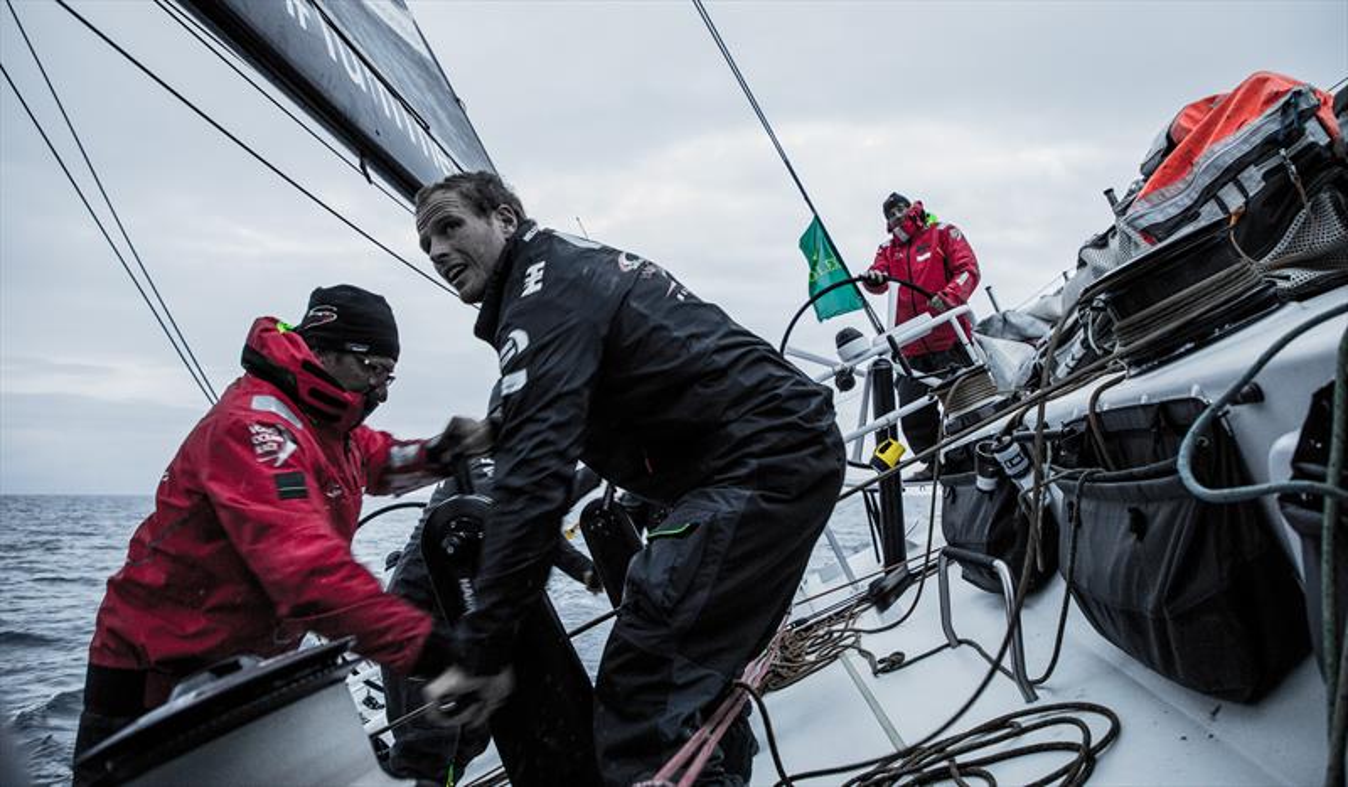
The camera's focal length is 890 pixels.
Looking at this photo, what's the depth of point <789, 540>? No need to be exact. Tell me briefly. Depth: 5 ft.
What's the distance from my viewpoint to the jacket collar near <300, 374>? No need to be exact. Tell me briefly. The jacket collar near <300, 374> sits about 6 ft away.
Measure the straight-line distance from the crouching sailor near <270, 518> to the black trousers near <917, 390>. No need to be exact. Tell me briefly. My estimate is 10 ft.
